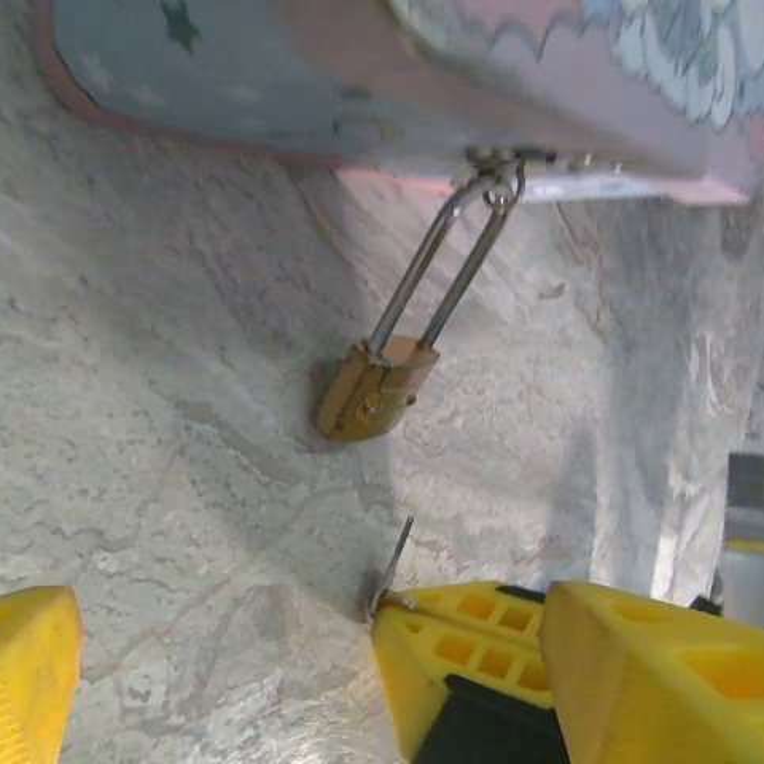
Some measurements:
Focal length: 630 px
Question: Still short of the padlock @ (384, 370) after the jaws advance 100 millimeters straight ahead?
Answer: no

Question: How far does the padlock @ (384, 370) sit to either side of the jaws? (in millimeters)
Answer: 18 millimeters to the right

Question: Using the camera on my hand, how far up or down is the padlock @ (384, 370) from where I point? (in millimeters)
Answer: 9 millimeters up

